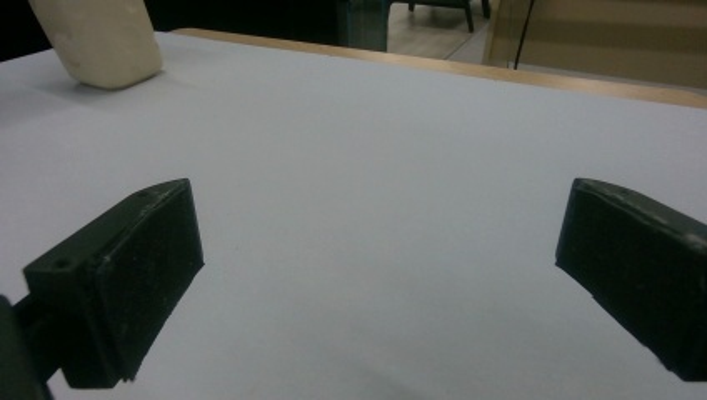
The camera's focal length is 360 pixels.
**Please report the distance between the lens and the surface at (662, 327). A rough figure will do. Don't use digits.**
Seven centimetres

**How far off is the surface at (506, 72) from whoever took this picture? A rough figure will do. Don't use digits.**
Forty-four centimetres

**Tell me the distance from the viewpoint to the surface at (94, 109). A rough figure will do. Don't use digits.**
Thirty-six centimetres

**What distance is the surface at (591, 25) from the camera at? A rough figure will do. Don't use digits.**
One hundred twenty-six centimetres

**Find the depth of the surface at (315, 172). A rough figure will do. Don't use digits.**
Twenty-six centimetres

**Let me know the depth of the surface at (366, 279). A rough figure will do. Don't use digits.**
Eighteen centimetres

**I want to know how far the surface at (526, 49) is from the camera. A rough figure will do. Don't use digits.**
One hundred thirty-nine centimetres

